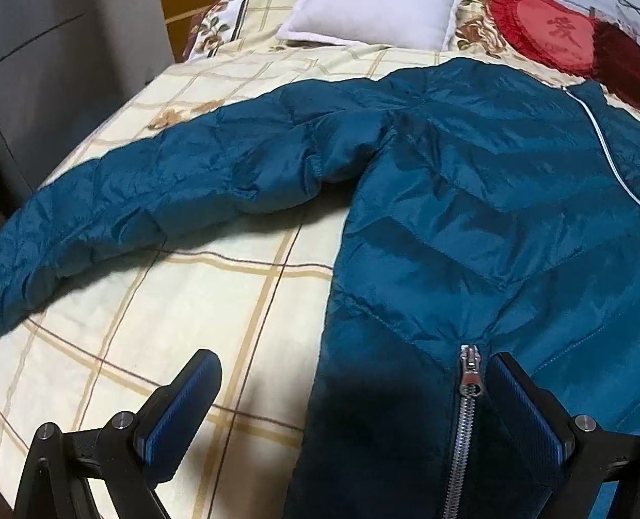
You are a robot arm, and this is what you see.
(1) What is the Euclidean distance between the bed near column 234, row 303 and the surface at column 335, row 78? In m, please. Round it. Number only.
Solution: 0.39
(2) Quick sanity check: the bed near column 234, row 303 more than 0.3 m out from the camera? (yes/no)
Solution: no
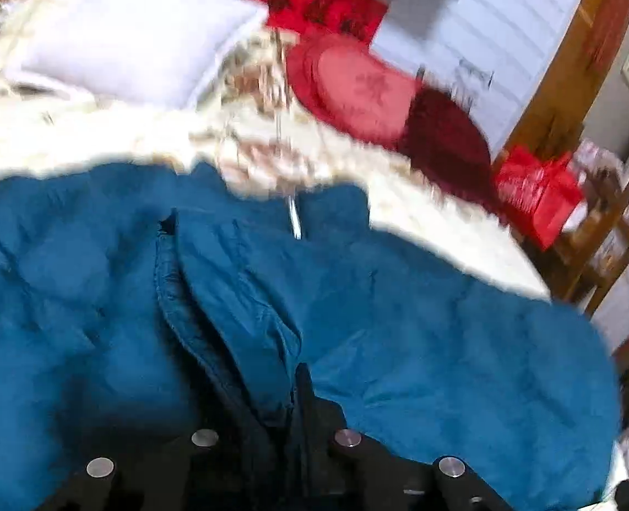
(3) What is the Euclidean distance between the large teal padded jacket near column 387, row 319 and the surface at column 139, row 189? In m, please. Round it. Number only.
Solution: 0.20
(4) Quick sanity check: the large teal padded jacket near column 387, row 319 more than 0.53 m out from the camera? (yes/no)
Solution: no
